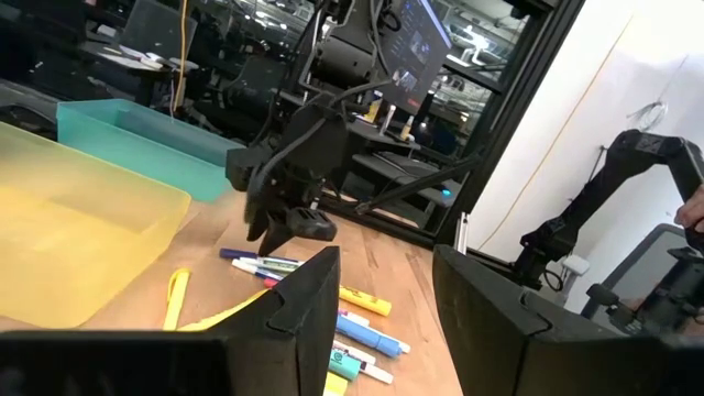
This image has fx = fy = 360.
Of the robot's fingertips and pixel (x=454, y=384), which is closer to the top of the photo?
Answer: The robot's fingertips.
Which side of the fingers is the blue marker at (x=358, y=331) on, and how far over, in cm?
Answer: Left by 0.8 centimeters.
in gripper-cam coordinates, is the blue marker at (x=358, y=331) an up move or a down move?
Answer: Down.
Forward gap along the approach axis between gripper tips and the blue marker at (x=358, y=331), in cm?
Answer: Approximately 23.0 centimeters.
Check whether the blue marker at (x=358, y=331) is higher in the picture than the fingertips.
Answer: No.
